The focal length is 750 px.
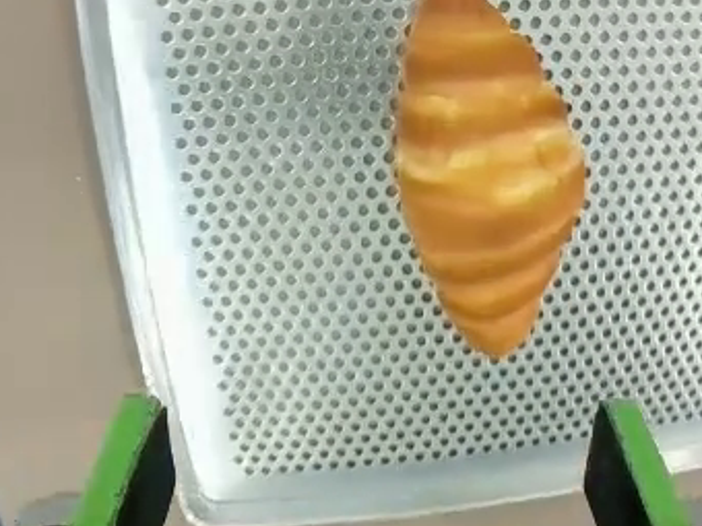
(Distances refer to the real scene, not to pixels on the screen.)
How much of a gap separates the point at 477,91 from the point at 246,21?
92 millimetres

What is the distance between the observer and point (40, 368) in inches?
12.89

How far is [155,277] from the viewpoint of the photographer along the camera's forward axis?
0.308 m

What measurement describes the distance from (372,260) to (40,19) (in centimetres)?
16.7

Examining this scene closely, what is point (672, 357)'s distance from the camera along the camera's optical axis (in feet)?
1.095

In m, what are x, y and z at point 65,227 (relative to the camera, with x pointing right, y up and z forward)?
(-0.121, 0.013, 0.301)

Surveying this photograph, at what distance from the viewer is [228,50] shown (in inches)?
10.73

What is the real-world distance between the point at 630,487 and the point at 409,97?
17.1 cm

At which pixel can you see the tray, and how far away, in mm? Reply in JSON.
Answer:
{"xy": [236, 25], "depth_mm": 269}

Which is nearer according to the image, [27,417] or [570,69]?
[570,69]

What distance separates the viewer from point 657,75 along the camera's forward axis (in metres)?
0.281

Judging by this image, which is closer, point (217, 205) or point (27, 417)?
point (217, 205)

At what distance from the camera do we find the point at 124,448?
0.117m

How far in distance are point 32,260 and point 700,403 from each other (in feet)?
1.065

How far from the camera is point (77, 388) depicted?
0.332 metres

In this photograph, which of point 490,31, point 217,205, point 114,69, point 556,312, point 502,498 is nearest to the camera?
point 490,31

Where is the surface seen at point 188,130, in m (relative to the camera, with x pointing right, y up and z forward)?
(-0.063, 0.051, 0.284)

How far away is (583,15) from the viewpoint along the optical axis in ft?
0.889
